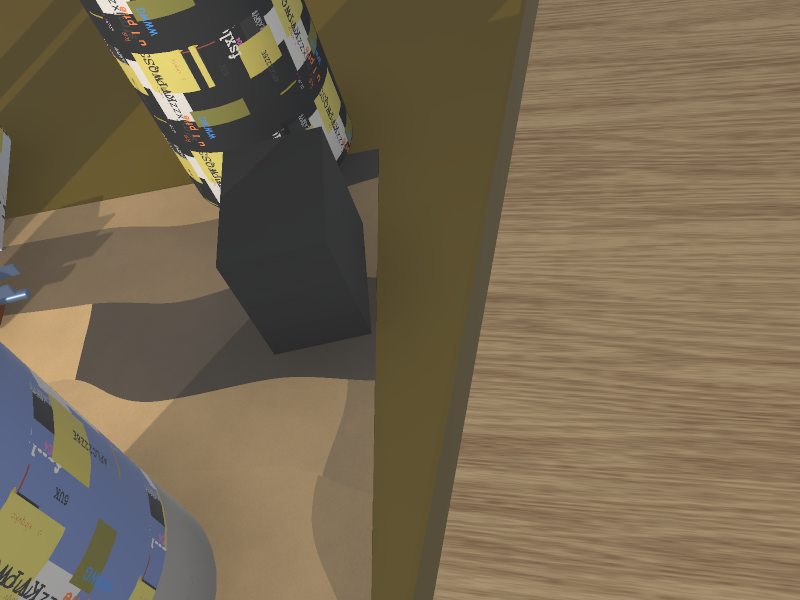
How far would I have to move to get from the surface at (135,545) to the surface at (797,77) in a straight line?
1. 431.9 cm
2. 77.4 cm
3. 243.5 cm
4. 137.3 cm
4. 137.3 cm
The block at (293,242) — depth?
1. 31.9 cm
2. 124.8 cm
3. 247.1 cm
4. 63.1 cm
1. 31.9 cm
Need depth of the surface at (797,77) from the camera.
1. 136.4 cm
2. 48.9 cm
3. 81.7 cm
1. 136.4 cm
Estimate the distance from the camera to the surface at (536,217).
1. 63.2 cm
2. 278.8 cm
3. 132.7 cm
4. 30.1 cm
3. 132.7 cm
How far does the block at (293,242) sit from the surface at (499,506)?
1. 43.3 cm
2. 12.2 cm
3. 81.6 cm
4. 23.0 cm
3. 81.6 cm
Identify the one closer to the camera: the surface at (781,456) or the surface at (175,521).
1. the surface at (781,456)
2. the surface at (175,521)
2. the surface at (175,521)
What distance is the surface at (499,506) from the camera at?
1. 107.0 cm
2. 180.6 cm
1. 107.0 cm
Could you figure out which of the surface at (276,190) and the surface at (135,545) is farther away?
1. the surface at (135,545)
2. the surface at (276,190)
2. the surface at (276,190)
